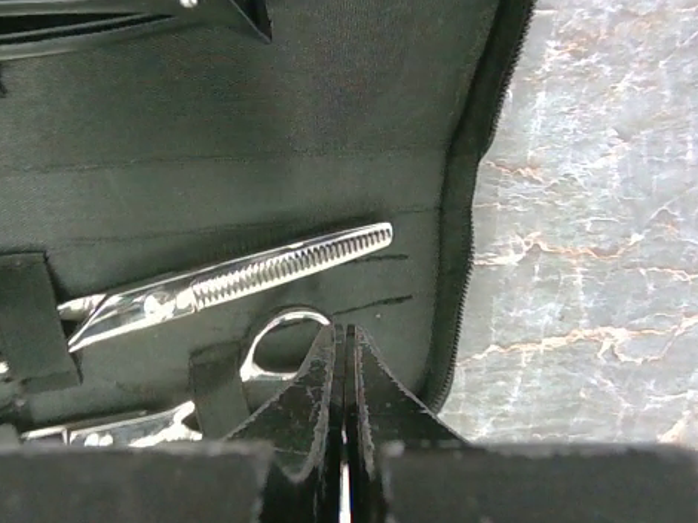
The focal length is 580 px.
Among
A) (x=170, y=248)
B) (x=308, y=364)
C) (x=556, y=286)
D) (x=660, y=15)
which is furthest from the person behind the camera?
(x=556, y=286)

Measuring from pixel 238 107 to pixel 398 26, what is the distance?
5.0cm

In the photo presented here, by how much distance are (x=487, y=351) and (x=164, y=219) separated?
4.91 inches

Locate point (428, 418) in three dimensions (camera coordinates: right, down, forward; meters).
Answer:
(0.012, 0.024, 0.089)

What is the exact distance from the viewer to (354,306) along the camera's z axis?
7.51 inches

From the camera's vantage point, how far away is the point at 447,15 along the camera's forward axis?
16.5 cm

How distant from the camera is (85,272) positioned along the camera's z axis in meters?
0.163

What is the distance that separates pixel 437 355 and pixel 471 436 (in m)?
0.048

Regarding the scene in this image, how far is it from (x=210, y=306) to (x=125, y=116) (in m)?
0.059

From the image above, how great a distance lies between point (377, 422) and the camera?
0.087m

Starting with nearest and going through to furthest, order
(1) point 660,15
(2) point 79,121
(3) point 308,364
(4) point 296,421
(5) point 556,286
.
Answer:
(4) point 296,421, (3) point 308,364, (2) point 79,121, (1) point 660,15, (5) point 556,286

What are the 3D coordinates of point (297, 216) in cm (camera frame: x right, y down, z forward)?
(-1.5, -1.4, 17.6)

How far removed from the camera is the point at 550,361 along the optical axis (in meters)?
0.228

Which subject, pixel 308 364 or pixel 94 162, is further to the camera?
pixel 94 162

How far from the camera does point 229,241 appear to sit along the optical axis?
0.172 meters

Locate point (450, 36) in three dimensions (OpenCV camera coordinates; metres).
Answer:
(0.030, -0.065, 0.167)

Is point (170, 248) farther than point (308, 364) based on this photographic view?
Yes

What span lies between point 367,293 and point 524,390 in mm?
85

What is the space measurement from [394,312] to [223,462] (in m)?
0.163

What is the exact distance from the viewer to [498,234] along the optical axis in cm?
19.9

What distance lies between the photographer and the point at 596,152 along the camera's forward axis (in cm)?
20.0

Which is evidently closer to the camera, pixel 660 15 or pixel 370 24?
pixel 370 24

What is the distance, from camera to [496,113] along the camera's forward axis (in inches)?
7.04
